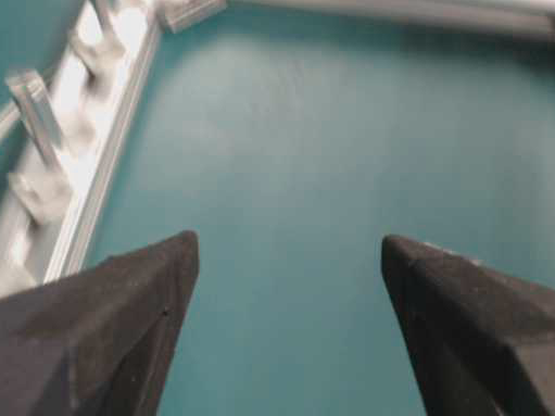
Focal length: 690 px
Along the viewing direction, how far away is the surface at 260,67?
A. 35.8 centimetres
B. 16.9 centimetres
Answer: A.
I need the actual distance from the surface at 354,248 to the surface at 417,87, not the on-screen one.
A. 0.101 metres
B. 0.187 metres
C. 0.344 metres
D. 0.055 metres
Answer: A.
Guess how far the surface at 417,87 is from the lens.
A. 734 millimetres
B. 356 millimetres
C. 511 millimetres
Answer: B.
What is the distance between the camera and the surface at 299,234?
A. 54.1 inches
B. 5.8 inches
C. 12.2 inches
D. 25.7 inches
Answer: C.
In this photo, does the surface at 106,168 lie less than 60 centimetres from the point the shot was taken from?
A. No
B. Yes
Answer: B.
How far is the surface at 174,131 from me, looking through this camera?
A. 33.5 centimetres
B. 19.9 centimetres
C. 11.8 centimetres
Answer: A.
